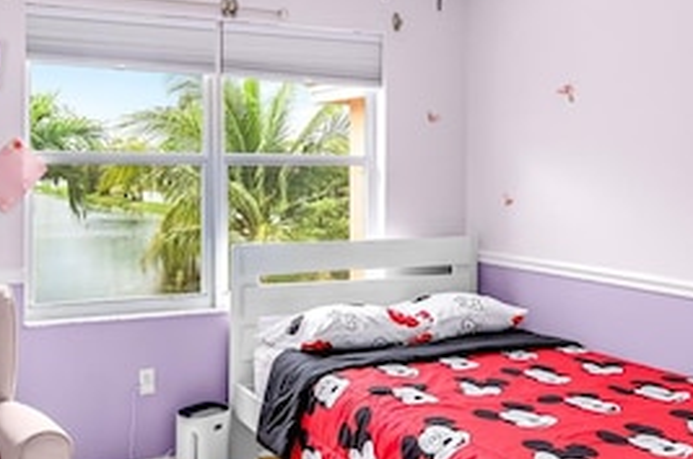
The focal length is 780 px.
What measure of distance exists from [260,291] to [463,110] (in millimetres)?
1719

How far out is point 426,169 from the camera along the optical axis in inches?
180

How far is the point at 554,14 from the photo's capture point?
414 centimetres

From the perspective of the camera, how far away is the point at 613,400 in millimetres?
3124

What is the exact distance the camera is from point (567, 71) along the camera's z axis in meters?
4.10

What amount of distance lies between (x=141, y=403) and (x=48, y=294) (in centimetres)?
68

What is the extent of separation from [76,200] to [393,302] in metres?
1.74

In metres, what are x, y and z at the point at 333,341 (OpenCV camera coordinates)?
(-0.08, 0.49, 3.58)

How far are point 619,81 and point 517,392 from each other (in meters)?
1.60

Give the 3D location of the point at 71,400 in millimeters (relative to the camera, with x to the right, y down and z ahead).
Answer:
(-1269, 786, 3493)

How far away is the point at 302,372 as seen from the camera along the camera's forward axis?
11.1 ft

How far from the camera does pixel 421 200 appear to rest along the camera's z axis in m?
4.57

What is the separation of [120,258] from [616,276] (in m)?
2.33

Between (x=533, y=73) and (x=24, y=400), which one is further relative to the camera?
(x=533, y=73)

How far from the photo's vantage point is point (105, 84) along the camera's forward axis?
3.63 metres

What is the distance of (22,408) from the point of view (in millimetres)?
2596

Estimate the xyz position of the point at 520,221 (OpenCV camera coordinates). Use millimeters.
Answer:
(882, -55, 4392)

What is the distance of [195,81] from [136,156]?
51cm

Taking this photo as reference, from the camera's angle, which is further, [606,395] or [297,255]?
[297,255]

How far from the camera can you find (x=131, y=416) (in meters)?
3.66
